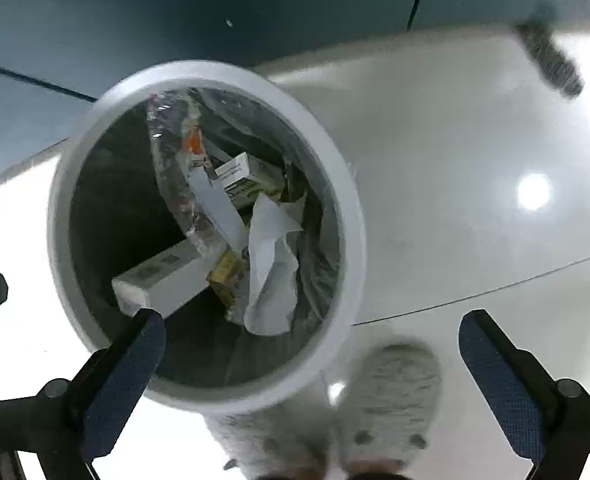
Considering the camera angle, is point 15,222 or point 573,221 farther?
point 15,222

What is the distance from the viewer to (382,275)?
0.36 metres

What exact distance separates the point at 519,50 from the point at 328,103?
0.809ft

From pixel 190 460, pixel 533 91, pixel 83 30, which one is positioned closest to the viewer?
pixel 83 30

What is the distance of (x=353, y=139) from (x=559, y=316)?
0.33 m

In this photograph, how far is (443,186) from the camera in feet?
1.15

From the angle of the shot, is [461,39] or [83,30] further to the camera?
[461,39]

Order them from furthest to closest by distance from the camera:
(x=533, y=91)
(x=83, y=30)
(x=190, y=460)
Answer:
(x=190, y=460) > (x=533, y=91) > (x=83, y=30)

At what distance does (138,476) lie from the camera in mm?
461

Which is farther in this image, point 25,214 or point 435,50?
point 25,214

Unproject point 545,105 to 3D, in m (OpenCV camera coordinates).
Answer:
(0.296, -0.153, 0.320)

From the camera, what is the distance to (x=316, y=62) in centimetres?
34.2

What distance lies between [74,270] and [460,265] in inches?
14.69

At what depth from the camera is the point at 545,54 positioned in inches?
12.11

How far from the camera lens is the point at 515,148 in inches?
13.15

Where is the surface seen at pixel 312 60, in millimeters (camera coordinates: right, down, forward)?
(17, -189, 342)

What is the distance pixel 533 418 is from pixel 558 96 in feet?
1.37

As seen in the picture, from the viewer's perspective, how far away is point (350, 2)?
24.5 cm

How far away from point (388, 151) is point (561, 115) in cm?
23.1

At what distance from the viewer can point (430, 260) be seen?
0.36 meters

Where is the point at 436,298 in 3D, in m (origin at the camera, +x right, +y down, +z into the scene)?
(0.151, 0.065, 0.358)

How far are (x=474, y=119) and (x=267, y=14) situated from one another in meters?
0.24

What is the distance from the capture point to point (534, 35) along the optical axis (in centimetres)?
30.5
